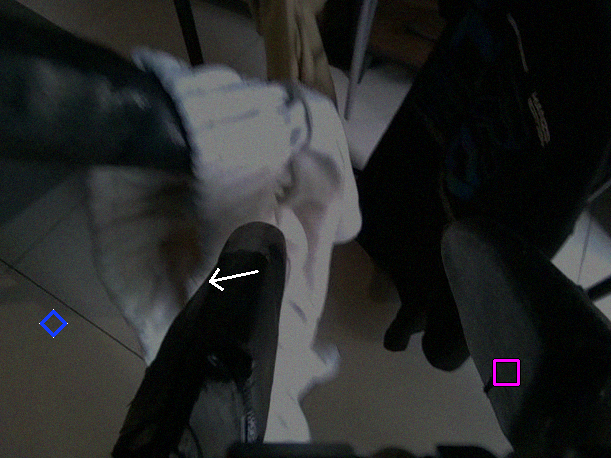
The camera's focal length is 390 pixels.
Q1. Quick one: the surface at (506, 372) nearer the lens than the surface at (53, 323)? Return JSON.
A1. {"answer": true}

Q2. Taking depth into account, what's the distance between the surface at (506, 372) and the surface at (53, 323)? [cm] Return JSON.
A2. {"answer_cm": 95.7}

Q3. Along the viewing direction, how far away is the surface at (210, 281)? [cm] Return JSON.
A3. {"answer_cm": 7.0}

